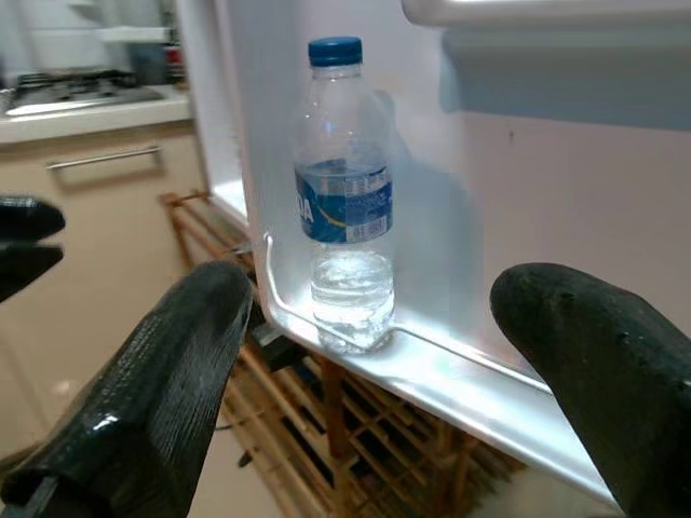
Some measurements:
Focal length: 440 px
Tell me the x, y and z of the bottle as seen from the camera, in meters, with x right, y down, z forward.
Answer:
(-0.002, -0.065, 0.241)
